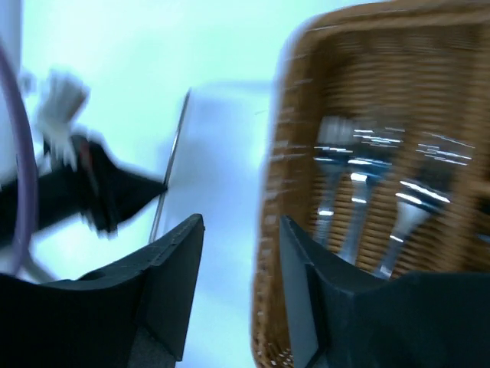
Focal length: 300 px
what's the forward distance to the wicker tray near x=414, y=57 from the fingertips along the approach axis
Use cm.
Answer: Roughly 12.8 centimeters.
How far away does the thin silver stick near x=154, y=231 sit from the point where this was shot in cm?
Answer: Roughly 41.0 centimeters.
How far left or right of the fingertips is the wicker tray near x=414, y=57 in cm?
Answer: Right by 12.4 centimeters.
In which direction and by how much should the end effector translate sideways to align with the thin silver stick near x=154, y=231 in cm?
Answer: Left by 12.8 centimeters.
